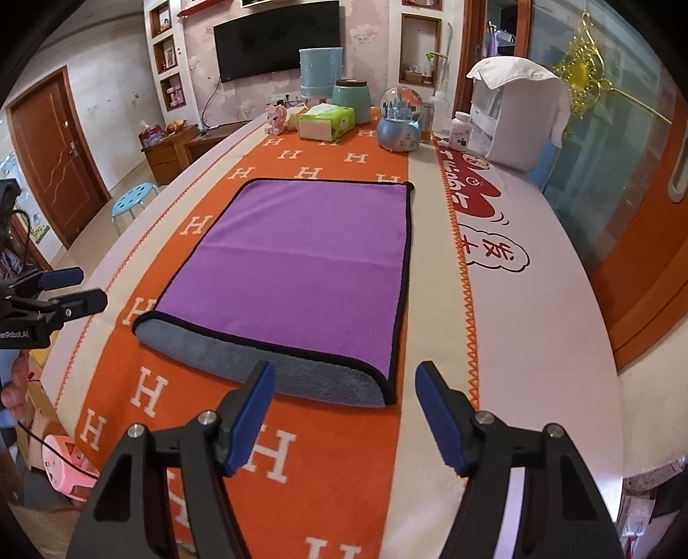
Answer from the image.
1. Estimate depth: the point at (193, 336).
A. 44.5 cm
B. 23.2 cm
B
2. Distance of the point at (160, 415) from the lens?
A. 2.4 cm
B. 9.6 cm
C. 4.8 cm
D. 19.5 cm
D
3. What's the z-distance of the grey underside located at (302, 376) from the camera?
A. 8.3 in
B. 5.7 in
A
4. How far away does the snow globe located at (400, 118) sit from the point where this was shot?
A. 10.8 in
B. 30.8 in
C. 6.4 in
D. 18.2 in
D
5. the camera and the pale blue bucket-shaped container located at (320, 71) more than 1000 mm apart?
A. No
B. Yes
A
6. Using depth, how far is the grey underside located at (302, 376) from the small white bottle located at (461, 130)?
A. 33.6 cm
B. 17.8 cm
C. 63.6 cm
C
